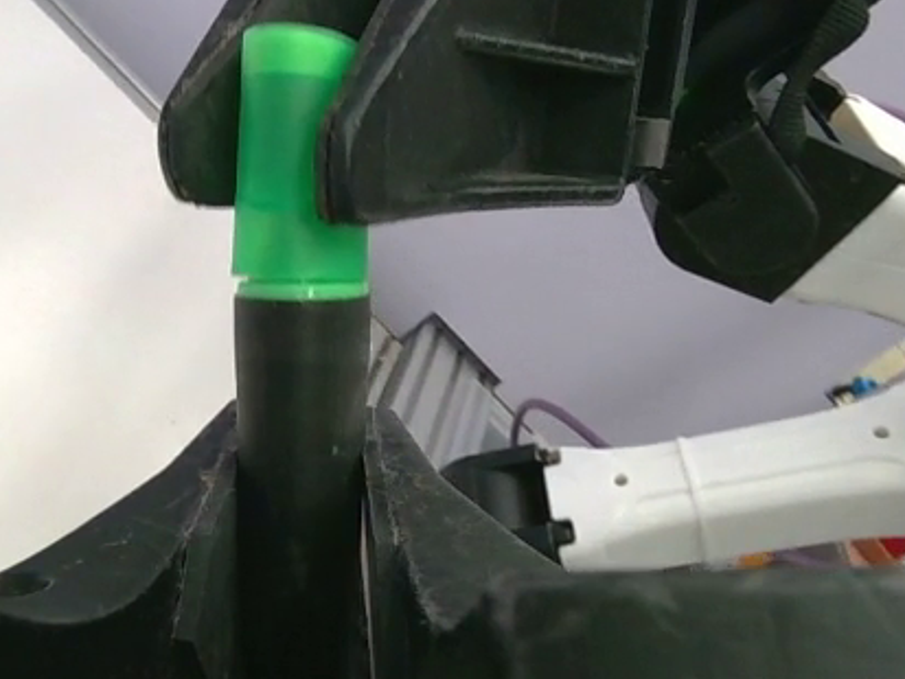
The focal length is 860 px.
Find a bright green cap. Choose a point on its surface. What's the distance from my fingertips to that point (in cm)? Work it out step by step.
Where the fingertips would meet: at (314, 421), depth ≈ 14.9 cm
Bright green cap: at (296, 154), depth ≈ 10.5 cm
Forward = object depth − fingertip depth = 10.5 − 14.9 = -4.4 cm
Right of the fingertips ≈ 0.0 cm
Down from the fingertips ≈ -3.8 cm
Distance = √(forward² + right² + down²) = √((-4.4)² + 0.0² + (-3.8)²) = 5.8 cm
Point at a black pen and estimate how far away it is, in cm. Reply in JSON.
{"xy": [301, 364], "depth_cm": 10.9}
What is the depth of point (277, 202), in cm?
10.6
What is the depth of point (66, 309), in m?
0.49
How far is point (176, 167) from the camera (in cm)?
11.2
